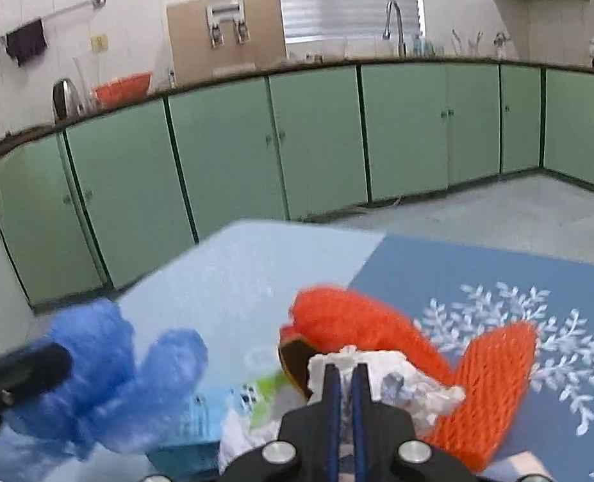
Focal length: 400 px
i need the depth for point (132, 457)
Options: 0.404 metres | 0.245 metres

0.245 metres

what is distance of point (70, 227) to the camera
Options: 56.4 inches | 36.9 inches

56.4 inches

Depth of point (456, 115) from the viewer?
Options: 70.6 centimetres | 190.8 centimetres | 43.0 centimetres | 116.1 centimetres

190.8 centimetres

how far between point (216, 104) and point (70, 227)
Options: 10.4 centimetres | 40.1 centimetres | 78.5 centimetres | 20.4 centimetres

78.5 centimetres

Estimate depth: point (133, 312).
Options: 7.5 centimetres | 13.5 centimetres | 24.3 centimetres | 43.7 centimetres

43.7 centimetres

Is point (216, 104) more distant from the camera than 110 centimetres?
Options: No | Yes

Yes

